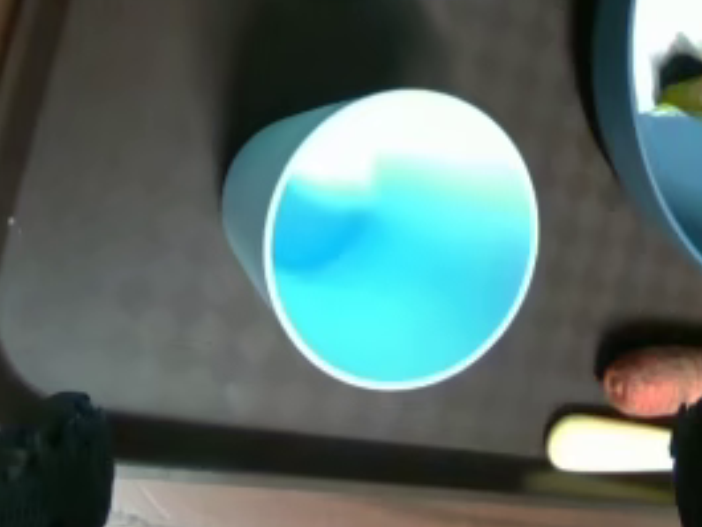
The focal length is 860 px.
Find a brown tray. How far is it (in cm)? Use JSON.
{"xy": [197, 33], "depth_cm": 27.6}
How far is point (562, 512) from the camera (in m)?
0.353
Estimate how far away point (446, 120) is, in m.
0.233
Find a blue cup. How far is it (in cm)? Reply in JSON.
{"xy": [377, 191], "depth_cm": 29.5}
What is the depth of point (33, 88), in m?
0.256
